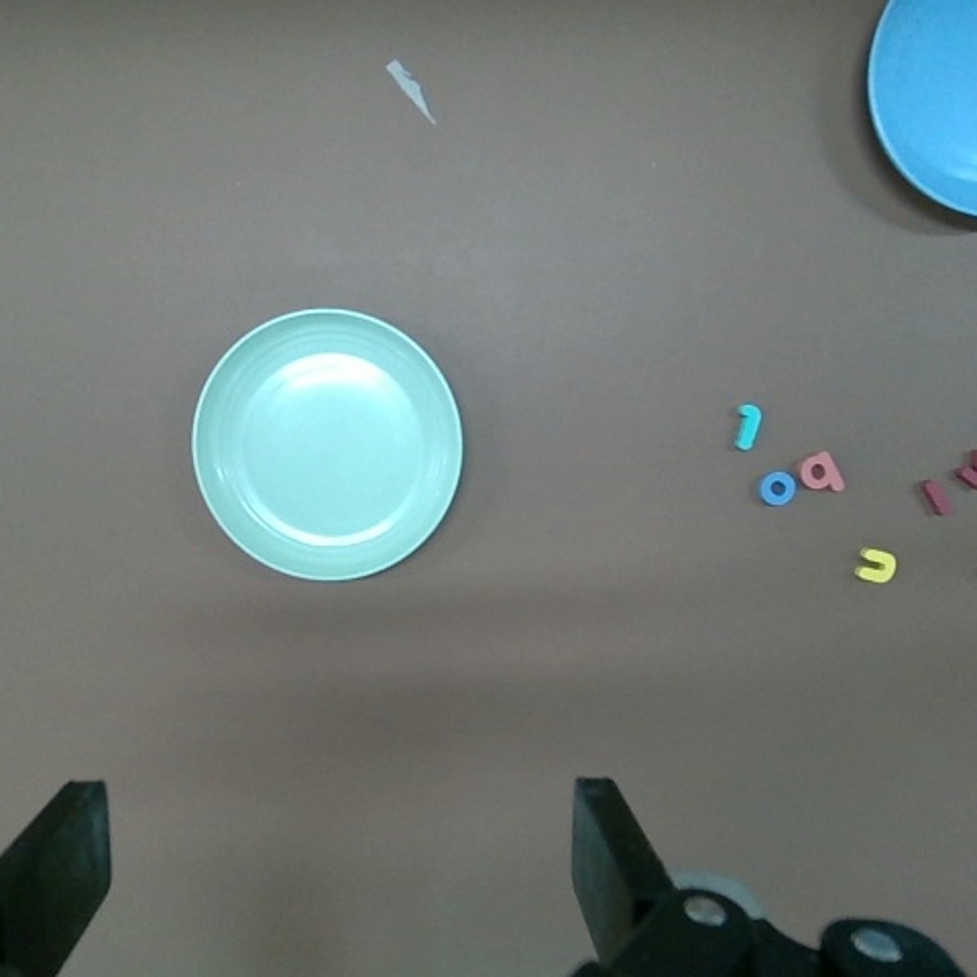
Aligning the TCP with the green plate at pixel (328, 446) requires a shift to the left.
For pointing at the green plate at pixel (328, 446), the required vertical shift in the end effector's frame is up.
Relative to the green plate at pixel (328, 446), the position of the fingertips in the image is lower.
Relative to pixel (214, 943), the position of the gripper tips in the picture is higher.
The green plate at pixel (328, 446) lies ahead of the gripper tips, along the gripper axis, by 44 centimetres.
